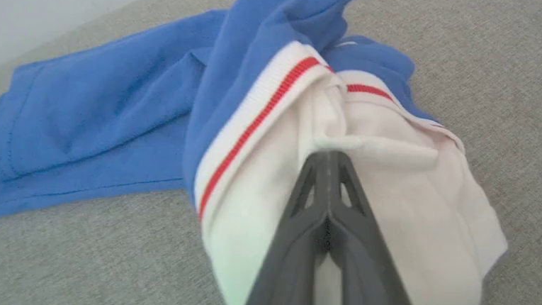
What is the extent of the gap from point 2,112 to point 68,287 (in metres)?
0.118

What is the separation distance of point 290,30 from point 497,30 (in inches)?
7.01

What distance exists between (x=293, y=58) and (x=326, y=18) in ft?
0.111

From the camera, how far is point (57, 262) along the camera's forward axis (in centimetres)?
19.5

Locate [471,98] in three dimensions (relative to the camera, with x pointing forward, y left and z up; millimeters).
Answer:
(185, -117, 30)

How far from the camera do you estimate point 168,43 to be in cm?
21.7

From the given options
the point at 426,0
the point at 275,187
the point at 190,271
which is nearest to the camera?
the point at 275,187

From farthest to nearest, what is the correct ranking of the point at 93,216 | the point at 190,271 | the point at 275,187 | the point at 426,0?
1. the point at 426,0
2. the point at 93,216
3. the point at 190,271
4. the point at 275,187

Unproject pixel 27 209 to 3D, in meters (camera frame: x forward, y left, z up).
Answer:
(0.216, 0.130, -0.030)

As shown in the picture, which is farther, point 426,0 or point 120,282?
point 426,0

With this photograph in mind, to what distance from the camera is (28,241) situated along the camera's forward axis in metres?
0.205

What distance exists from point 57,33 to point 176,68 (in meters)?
0.320

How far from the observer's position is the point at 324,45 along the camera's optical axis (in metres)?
0.136

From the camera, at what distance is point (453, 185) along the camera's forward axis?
11.5 centimetres

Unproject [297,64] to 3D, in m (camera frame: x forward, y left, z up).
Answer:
(0.105, -0.008, 0.027)

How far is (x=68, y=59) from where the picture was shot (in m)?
0.242

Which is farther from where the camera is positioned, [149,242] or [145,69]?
[145,69]

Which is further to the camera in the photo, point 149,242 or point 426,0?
point 426,0

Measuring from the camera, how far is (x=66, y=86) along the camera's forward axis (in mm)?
217

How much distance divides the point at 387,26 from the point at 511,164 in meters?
0.123

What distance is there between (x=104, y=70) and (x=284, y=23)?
0.140 m

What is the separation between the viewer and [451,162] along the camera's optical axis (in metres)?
0.118

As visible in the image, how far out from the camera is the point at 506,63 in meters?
0.191
